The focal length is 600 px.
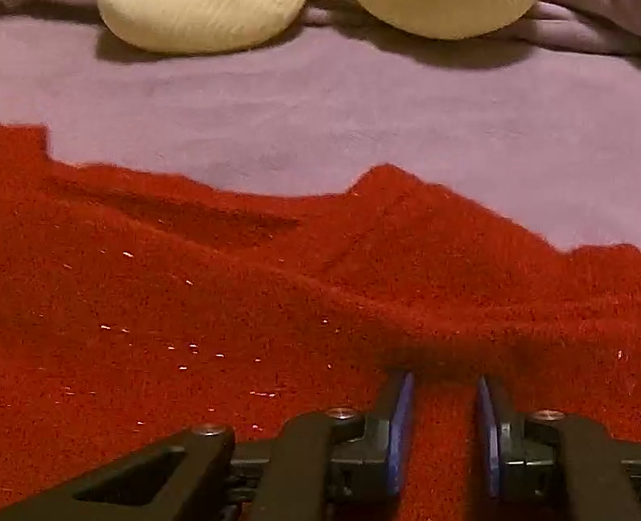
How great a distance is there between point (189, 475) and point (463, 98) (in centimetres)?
30.8

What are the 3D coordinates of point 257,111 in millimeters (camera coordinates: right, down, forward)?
(-36, -82, 325)

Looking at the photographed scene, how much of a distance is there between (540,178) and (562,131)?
5.8 cm

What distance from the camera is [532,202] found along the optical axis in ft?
0.85

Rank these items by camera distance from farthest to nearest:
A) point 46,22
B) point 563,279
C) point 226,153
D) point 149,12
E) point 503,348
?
point 46,22 > point 149,12 > point 226,153 > point 563,279 > point 503,348

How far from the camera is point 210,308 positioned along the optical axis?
15.4 cm

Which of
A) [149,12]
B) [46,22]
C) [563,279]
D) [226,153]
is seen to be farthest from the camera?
[46,22]

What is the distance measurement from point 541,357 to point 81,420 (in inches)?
4.54

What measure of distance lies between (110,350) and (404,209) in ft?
0.38

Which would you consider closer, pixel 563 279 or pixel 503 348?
pixel 503 348

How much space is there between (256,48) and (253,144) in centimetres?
13.4

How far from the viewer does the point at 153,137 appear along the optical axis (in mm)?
306

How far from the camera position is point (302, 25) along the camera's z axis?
1.408ft

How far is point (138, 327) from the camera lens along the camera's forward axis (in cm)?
15.9

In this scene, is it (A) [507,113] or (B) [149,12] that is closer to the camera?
(A) [507,113]

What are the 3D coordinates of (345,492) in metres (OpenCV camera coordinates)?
(0.003, 0.039, 0.095)

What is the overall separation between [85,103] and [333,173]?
178 millimetres

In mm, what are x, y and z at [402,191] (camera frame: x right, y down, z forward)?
(31, -26, 224)

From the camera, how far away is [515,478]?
0.09m

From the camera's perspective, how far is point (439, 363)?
0.458 feet

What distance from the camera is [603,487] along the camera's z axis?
0.225ft

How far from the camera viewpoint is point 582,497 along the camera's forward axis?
0.219ft
